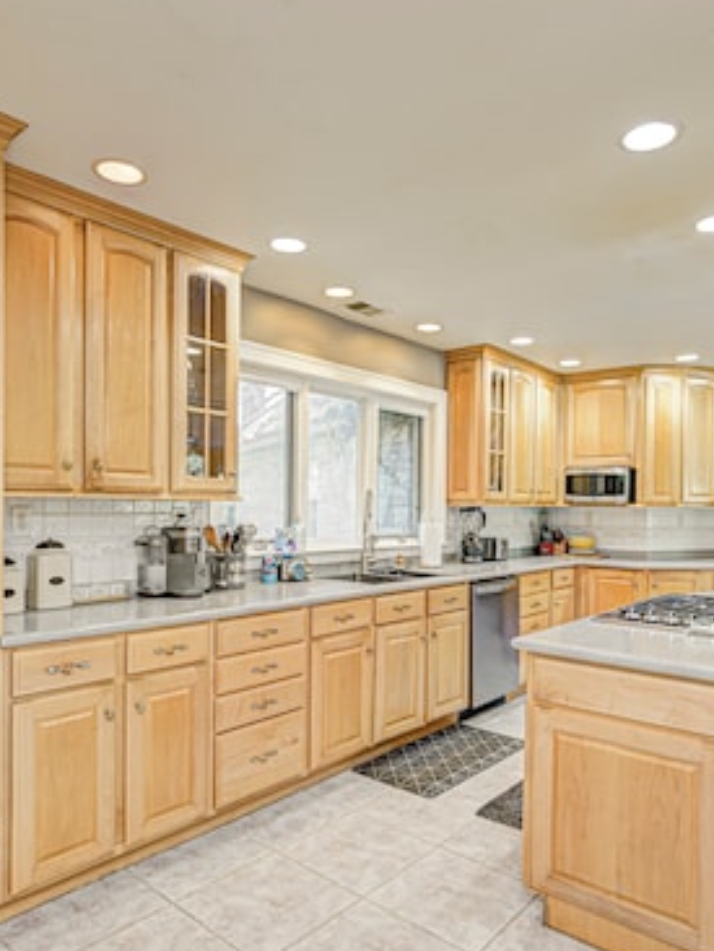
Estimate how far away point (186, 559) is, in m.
3.076
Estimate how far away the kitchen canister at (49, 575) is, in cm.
265.0
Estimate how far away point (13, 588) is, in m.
2.521
